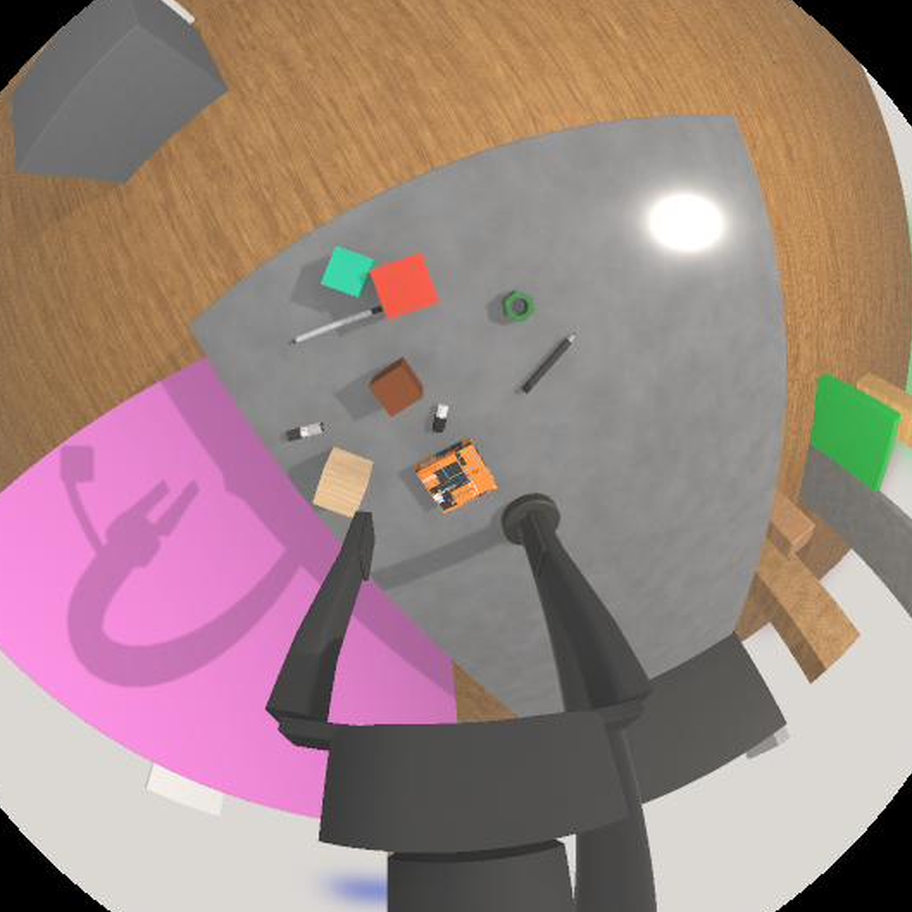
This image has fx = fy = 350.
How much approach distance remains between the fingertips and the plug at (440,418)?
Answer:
roughly 0.263 m
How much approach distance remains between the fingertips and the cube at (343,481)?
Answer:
roughly 0.216 m
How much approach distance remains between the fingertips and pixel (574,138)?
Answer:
roughly 0.273 m
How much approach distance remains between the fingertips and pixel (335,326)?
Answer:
roughly 0.264 m
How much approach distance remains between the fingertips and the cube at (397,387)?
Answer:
roughly 0.230 m
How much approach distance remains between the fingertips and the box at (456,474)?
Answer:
roughly 0.252 m
